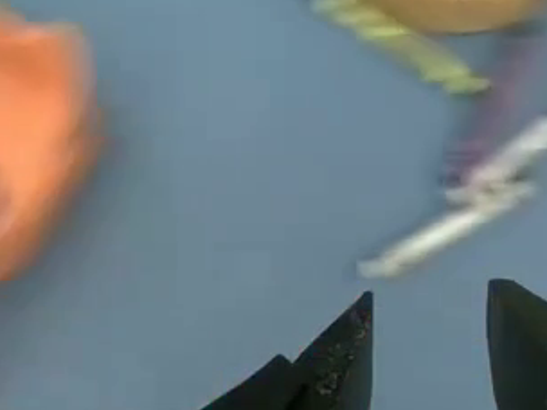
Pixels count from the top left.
Point (463,306) has a depth from the camera of 0.245 m.
Looking through the camera, point (11,123) is about 0.254 m away.
As the crow flies, point (526,270) to point (531,173) is 0.046 m.
From the viewpoint of this photo, point (526,270) is 0.249 m away.
The depth at point (418,333) is 0.243 m.
The distance of point (463,306) from point (11,123) is about 0.203 m.
